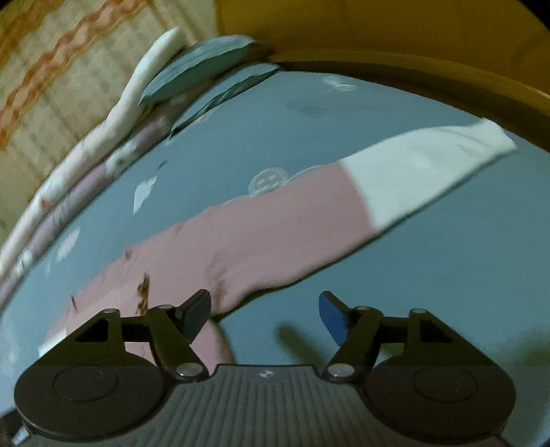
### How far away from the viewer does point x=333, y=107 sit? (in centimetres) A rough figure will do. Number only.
38

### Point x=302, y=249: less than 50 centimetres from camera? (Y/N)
Y

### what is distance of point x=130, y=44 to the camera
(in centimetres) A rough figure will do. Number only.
147

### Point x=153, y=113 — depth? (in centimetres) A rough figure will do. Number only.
78

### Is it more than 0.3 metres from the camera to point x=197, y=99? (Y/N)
Y

